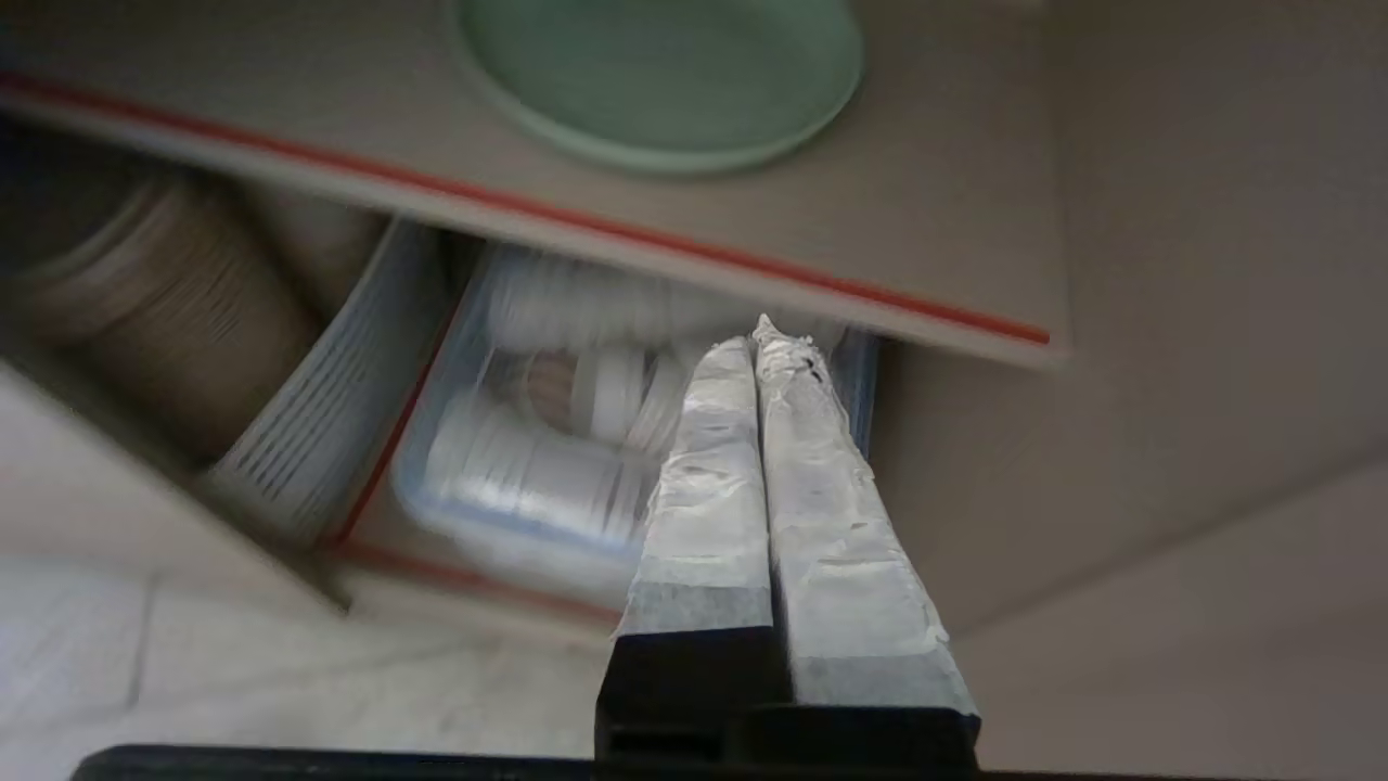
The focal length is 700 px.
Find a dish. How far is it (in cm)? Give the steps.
Position in the image: (658, 77)
Opposite edges: (479, 87), (857, 87)
Size in pixels = 857 - 479 = 378 px
Actual size ~ 18.1 cm
Depth = focal length * actual size / size in pixels = 700 * 18.1 / 378 = 33.5 cm
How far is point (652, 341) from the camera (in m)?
0.530
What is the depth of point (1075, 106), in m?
0.336
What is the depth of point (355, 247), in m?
0.573
